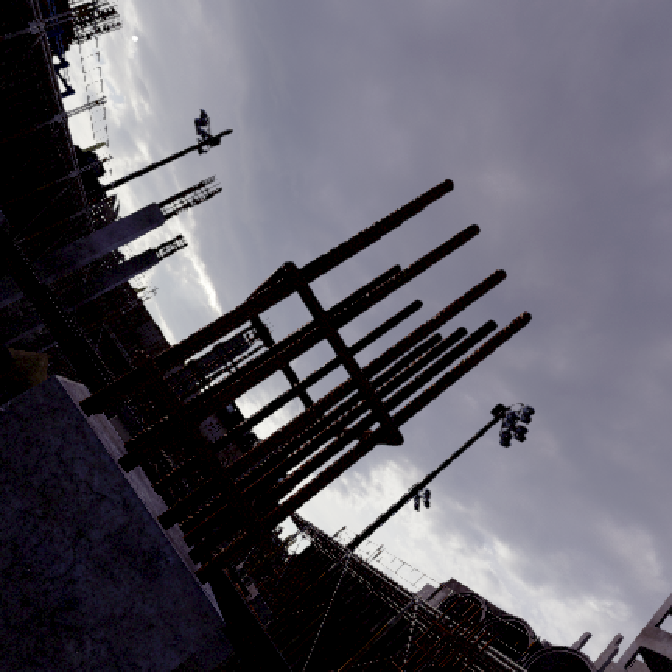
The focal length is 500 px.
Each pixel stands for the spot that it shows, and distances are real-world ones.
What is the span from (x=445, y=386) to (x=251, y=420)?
62cm

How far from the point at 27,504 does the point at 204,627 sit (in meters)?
0.42

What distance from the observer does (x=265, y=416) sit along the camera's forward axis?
158cm

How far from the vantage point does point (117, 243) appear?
15.2m

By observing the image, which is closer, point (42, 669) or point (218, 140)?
point (42, 669)

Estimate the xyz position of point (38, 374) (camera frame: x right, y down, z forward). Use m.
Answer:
(-9.44, 1.23, 15.09)

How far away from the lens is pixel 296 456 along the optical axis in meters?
1.45

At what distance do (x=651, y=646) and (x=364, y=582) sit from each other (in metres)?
30.7

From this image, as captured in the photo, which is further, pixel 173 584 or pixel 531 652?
pixel 531 652

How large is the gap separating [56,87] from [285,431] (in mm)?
17112

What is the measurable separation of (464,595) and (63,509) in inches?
640

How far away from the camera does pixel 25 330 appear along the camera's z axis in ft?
59.5

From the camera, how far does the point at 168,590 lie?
95 cm

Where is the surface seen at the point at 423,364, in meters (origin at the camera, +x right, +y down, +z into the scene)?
(0.28, 0.10, 1.66)

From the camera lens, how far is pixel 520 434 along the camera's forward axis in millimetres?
25558

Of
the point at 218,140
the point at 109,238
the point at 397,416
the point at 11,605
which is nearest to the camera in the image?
the point at 11,605

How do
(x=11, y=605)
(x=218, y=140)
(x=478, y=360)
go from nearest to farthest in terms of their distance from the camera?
(x=11, y=605)
(x=478, y=360)
(x=218, y=140)

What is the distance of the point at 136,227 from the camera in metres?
15.4

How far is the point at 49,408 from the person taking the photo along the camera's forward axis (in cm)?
91

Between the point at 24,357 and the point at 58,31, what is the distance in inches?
457

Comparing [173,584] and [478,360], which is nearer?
[173,584]

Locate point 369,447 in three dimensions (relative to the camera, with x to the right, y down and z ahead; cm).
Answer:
(8, 27, 122)

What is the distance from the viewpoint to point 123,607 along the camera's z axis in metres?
0.92
